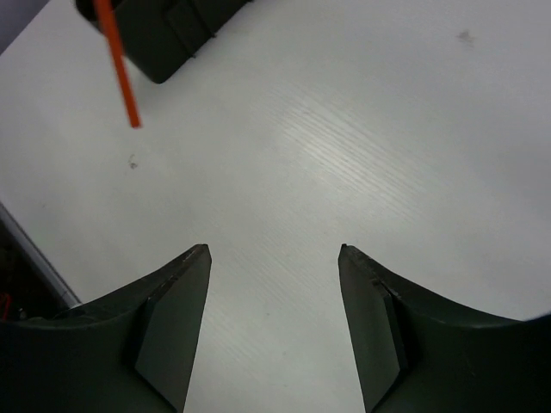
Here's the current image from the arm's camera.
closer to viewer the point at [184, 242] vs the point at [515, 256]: point at [515, 256]
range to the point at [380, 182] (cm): 30
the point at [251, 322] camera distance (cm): 30
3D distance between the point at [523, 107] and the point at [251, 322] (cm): 30
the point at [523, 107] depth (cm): 29
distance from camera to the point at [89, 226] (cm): 36
